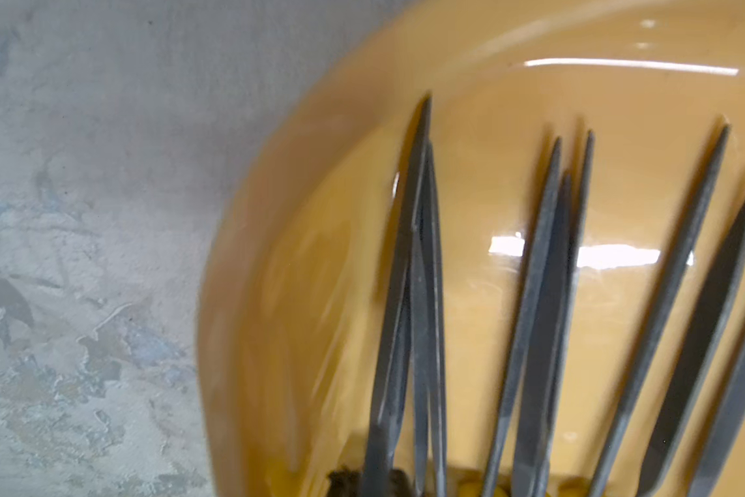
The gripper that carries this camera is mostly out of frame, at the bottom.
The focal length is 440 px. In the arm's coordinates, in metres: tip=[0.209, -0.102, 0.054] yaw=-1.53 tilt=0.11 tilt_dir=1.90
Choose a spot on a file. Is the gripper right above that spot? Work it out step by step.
File: at (403, 283)
Going straight down, the gripper lands at: (390, 375)
Gap right in the picture ~ 0.003 m
Gap up in the picture ~ 0.029 m
Picture right, in the arm's axes = (cos(yaw), sin(yaw)) = (cos(-1.53), sin(-1.53)) = (0.041, -0.999)
Picture up, in the arm's axes = (-sin(yaw), cos(yaw)) = (0.999, 0.041)
Move = gap right * picture right + gap up * picture up = 0.003 * (0.041, -0.999) + 0.029 * (0.999, 0.041) = (0.029, -0.002) m
Goal = tip + move = (0.209, -0.102) + (0.029, -0.002) = (0.238, -0.104) m
Length of the move = sqrt(0.029**2 + (-0.002)**2) = 0.029 m
Lined up (within 0.02 m)? 0.029 >= 0.02, so no
